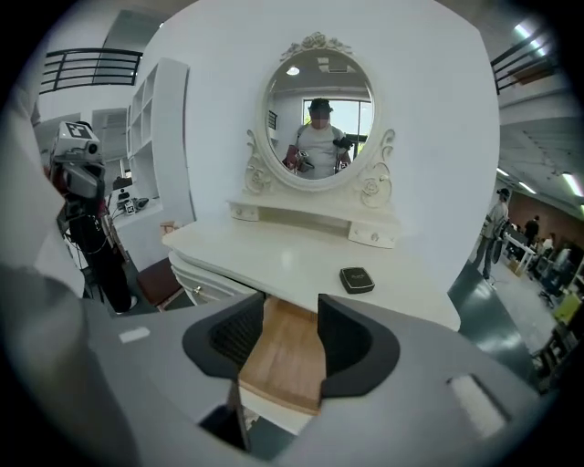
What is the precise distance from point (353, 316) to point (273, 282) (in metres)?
0.247

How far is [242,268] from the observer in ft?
1.047

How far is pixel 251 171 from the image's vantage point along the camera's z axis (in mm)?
585

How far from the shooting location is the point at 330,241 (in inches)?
17.96

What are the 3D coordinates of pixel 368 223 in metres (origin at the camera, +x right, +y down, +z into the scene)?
(0.243, -0.026, 0.408)

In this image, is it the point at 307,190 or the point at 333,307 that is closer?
the point at 333,307

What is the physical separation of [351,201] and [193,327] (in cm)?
56.9

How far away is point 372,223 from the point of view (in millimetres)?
406

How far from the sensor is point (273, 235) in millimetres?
481

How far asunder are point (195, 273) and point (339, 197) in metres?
0.554

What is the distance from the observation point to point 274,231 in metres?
0.513

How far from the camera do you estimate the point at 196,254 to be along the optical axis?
352mm

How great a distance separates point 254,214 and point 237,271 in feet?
1.024

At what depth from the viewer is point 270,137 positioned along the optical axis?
20.75 inches

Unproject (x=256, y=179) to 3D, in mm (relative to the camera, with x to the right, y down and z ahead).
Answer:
(-161, -240, 592)

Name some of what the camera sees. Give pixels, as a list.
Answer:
- oval mirror (319,113)

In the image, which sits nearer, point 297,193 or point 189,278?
point 189,278

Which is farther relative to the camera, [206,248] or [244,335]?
[206,248]
